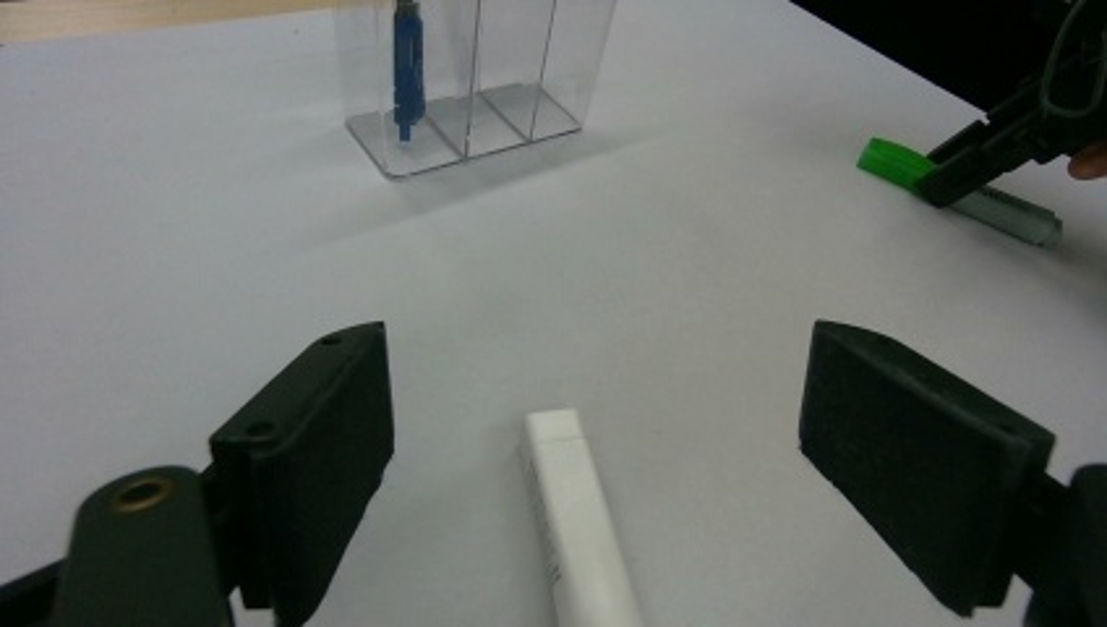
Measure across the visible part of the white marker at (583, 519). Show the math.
True span ~ 2.0 cm
Edges: (543, 531), (608, 513)
Span in the image = sqrt((608 - 543)**2 + (531 - 513)**2) = 67 px
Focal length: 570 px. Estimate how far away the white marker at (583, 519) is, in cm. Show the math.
Distance = focal length * true span / span in the image = 570 * 2.0 / 67 = 17.0 cm
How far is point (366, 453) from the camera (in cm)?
8.5
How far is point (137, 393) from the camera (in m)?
0.191
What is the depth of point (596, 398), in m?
0.223
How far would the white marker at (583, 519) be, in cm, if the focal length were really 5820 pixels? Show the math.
Distance = focal length * true span / span in the image = 5820 * 2.0 / 67 = 173.7 cm
